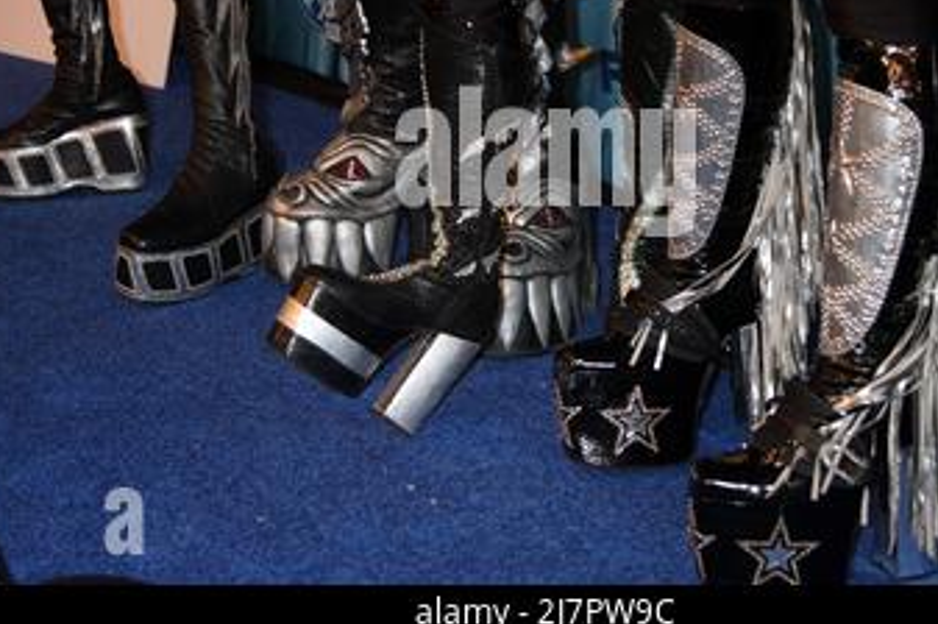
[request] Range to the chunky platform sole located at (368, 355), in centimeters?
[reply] 287.2
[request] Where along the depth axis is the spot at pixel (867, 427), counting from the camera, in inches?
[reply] 97.0
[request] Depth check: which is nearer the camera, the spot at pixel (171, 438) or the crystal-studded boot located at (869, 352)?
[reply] crystal-studded boot located at (869, 352)
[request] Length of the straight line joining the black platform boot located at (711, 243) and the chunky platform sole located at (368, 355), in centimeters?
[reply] 44.4
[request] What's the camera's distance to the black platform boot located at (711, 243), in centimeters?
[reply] 269.0
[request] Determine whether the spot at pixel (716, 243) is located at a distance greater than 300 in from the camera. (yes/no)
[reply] No
